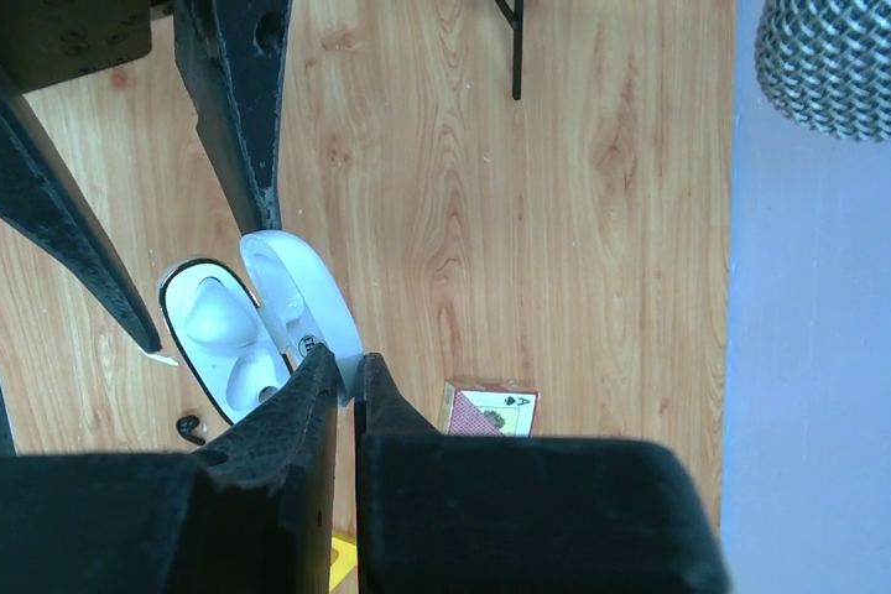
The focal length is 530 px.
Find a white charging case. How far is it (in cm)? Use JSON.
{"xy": [241, 339], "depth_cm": 13.8}
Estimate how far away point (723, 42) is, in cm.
53.8
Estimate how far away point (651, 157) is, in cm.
53.2
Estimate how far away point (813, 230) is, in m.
0.50
